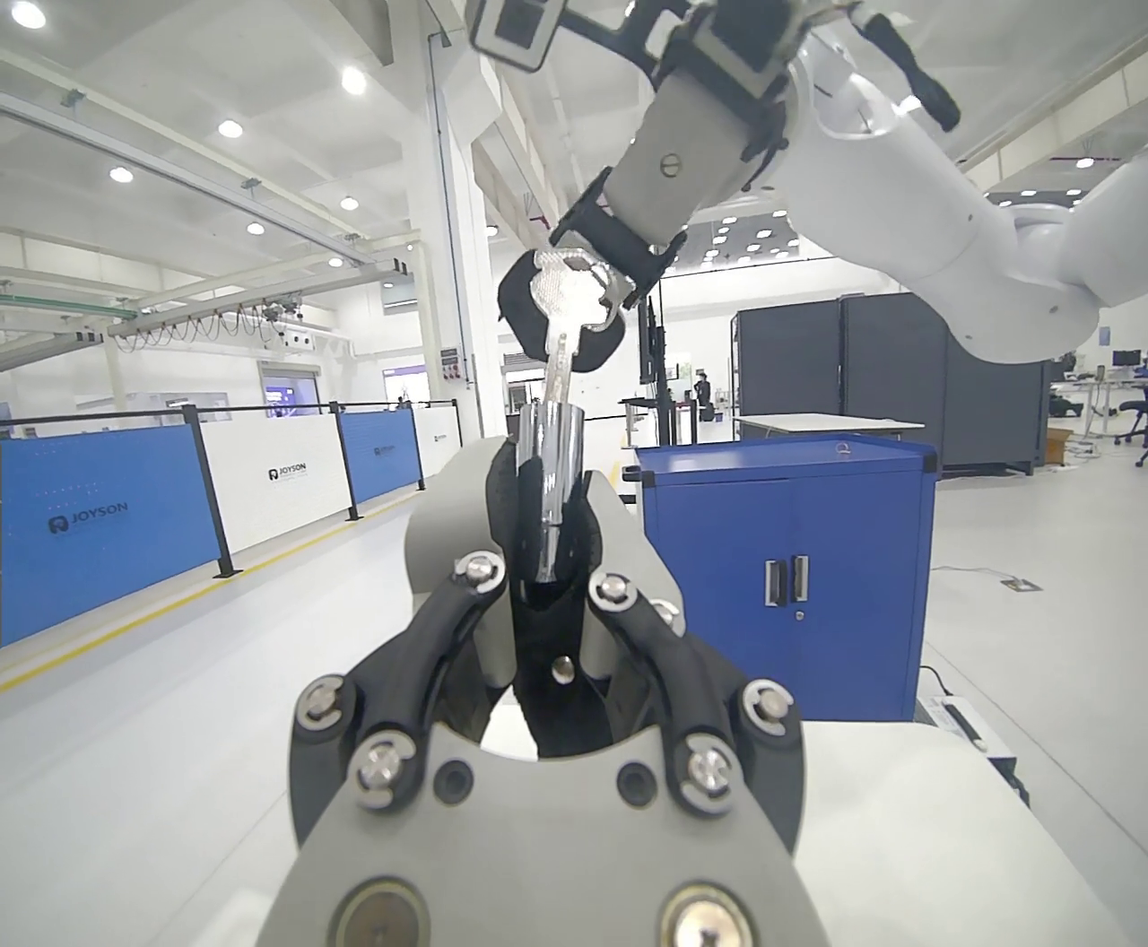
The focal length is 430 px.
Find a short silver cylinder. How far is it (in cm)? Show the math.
Position in the image: (548, 429)
Edges: (544, 582), (552, 402)
Size in pixels = √((552 - 544)² + (582 - 402)²) = 180 px
Physical size ≈ 4.9 cm
Distance = focal length × physical size / size in pixels = 430 × 4.9 / 180 = 11.7 cm
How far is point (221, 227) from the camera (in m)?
5.171
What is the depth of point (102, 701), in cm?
153.5
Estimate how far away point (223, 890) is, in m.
0.836
